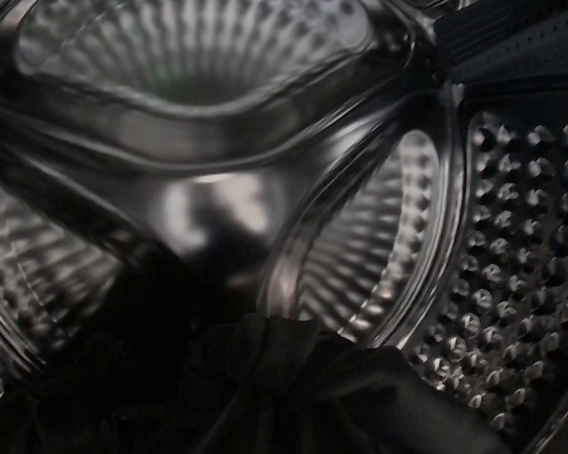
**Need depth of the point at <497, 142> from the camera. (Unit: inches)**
8.4

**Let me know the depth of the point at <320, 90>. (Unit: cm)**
18.6

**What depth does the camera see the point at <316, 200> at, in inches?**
7.5

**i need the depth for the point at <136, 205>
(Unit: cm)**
16.2

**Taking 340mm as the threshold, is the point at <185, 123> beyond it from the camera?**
No

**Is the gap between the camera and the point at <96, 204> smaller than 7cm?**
No

